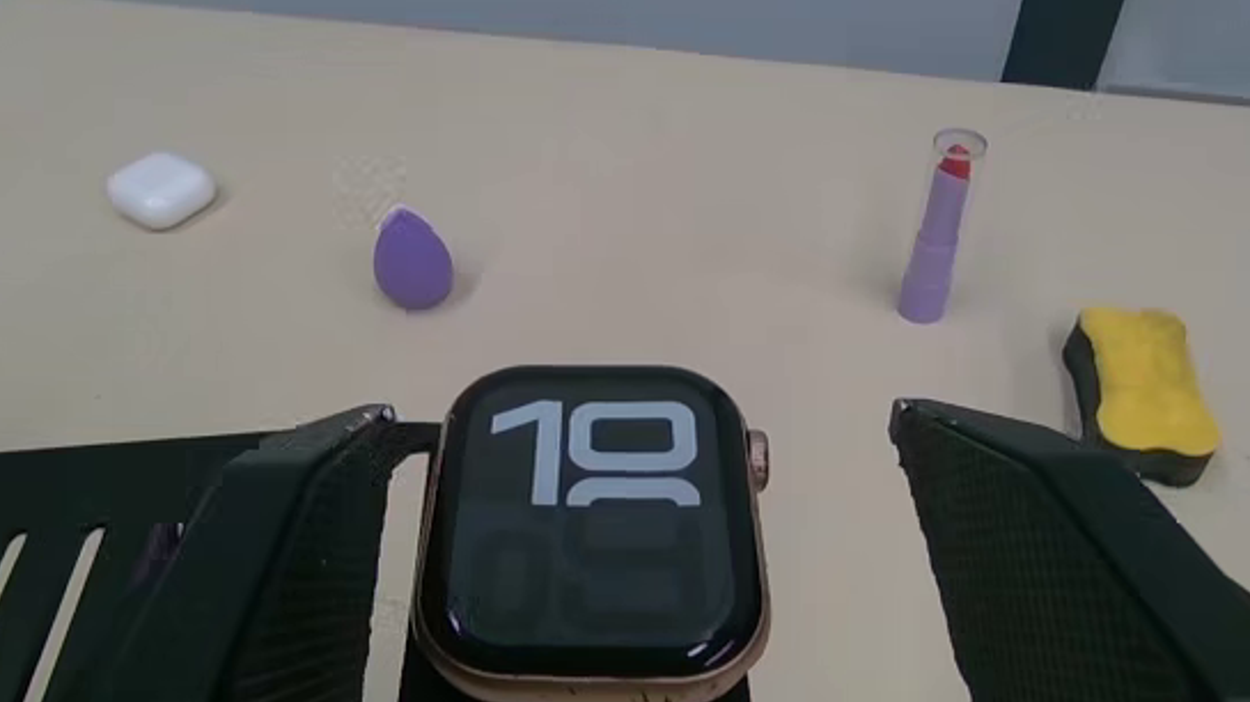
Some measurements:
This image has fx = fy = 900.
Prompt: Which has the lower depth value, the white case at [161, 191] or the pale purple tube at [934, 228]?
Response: pale purple tube

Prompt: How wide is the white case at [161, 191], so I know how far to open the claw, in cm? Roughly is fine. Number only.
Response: 5

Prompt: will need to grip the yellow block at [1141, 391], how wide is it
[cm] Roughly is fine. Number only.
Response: 4

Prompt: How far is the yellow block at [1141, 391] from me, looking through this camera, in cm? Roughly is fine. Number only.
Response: 32

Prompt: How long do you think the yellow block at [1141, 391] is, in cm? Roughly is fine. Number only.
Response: 7

